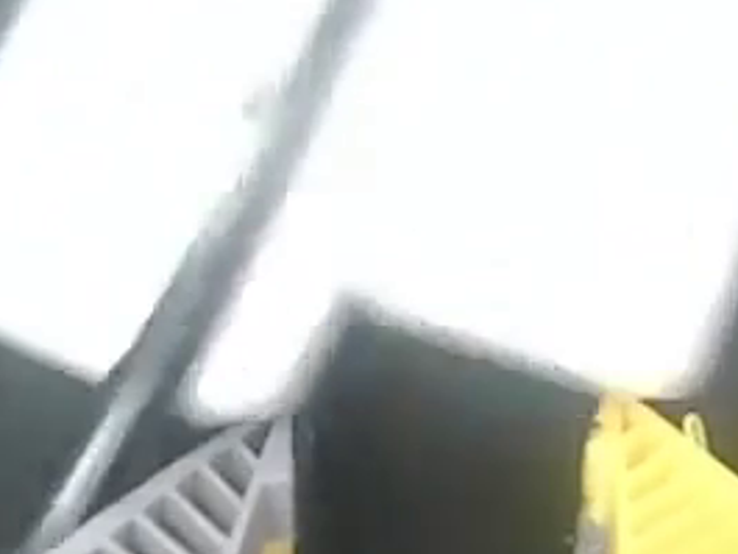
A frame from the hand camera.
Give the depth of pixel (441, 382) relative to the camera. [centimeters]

Close to 14 cm.

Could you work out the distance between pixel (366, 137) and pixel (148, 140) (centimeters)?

Around 2 cm, point to point.

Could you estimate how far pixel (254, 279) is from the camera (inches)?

About 4 in.

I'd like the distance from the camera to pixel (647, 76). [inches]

Around 4 in.

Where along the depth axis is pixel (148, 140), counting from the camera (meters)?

I'd say 0.11 m.

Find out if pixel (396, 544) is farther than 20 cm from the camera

No.

